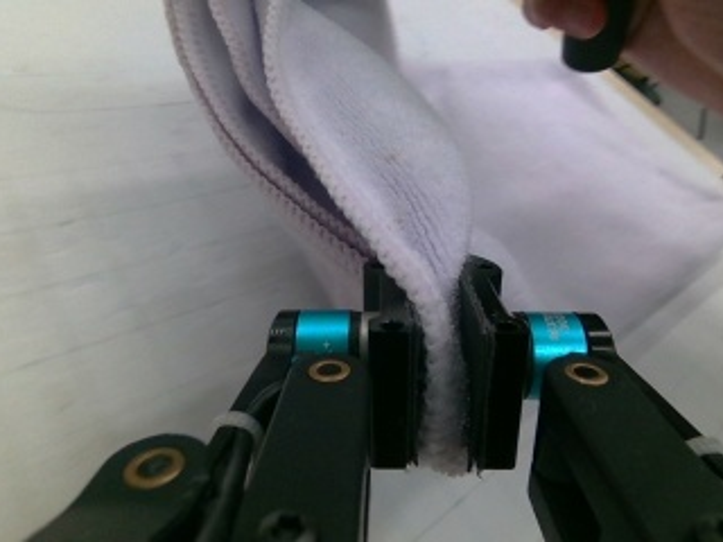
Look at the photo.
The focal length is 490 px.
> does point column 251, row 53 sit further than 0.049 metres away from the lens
yep
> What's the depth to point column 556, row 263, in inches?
9.7 inches
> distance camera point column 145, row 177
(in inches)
7.5 inches
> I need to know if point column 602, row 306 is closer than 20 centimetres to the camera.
nope
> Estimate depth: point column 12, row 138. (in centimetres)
18.1 centimetres
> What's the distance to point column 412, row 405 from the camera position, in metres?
0.080 metres
